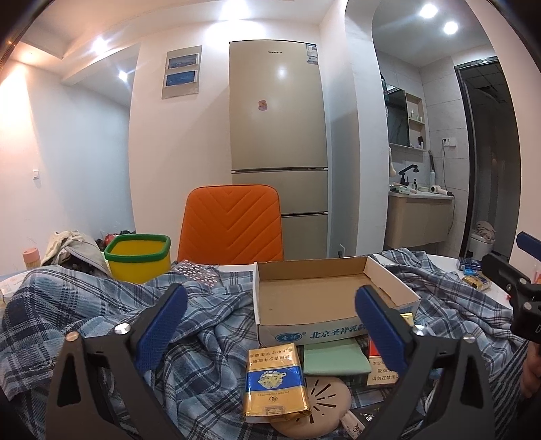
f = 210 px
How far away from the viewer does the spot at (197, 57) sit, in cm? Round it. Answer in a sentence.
In camera coordinates, the spot at (197, 57) has a depth of 122 cm.
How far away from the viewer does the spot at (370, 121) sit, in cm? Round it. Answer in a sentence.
In camera coordinates, the spot at (370, 121) has a depth of 109 cm.
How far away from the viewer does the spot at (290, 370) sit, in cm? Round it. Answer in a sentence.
In camera coordinates, the spot at (290, 370) has a depth of 16 cm.
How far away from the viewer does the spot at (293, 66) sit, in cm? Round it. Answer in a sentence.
In camera coordinates, the spot at (293, 66) has a depth of 91 cm.
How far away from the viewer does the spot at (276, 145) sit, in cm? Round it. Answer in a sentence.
In camera coordinates, the spot at (276, 145) has a depth of 101 cm.
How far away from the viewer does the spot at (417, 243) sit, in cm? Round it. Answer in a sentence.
In camera coordinates, the spot at (417, 243) has a depth of 135 cm.
